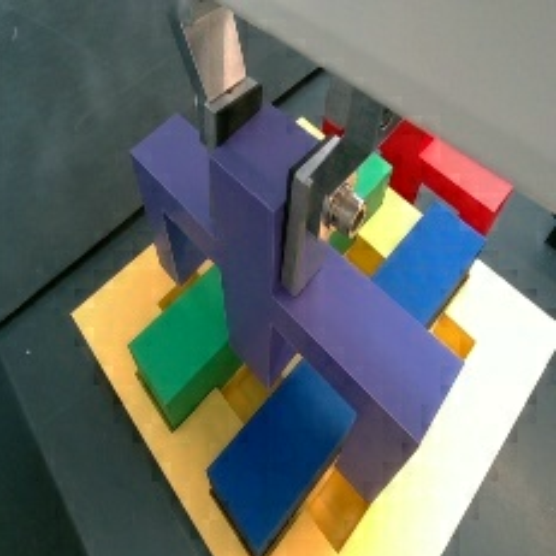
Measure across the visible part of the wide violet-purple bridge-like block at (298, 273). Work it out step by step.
Physical size ≈ 15.4 cm
Edges: (169, 122), (426, 424)
Size in the image = √((426 - 169)² + (424 - 122)²) = 397 px
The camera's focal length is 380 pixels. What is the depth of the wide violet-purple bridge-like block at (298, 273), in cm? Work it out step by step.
Distance from the camera = focal length × physical size / size in the image = 380 × 15.4 / 397 = 14.7 cm
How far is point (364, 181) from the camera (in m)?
0.26
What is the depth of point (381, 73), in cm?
6.6
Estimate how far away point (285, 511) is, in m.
0.17
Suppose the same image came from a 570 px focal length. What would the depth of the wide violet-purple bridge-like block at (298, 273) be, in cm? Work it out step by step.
Distance from the camera = focal length × physical size / size in the image = 570 × 15.4 / 397 = 22.1 cm
